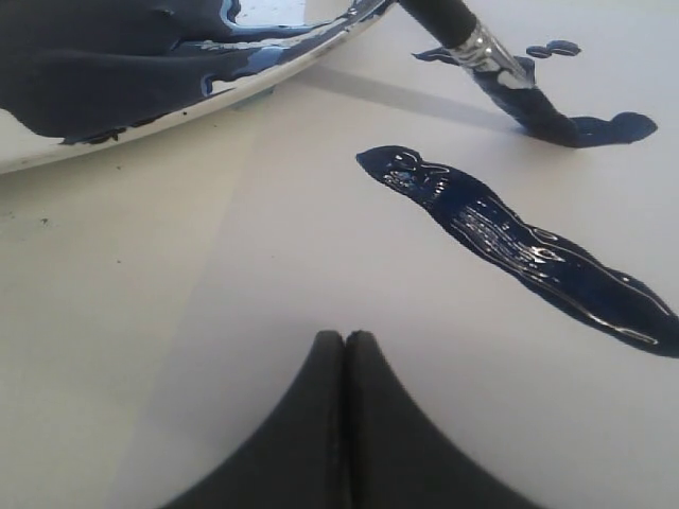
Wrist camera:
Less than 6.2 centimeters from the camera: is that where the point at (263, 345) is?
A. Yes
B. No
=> B
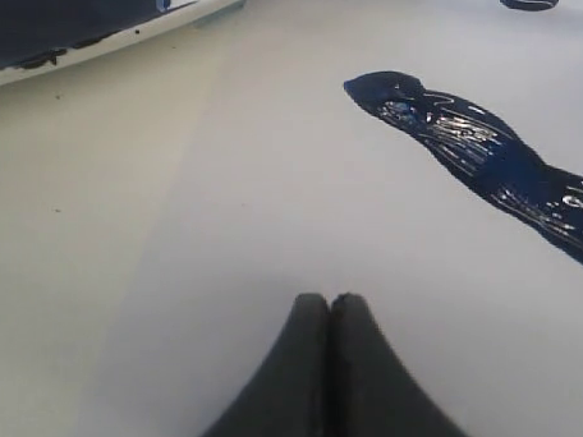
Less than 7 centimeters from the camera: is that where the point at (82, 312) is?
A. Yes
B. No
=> B
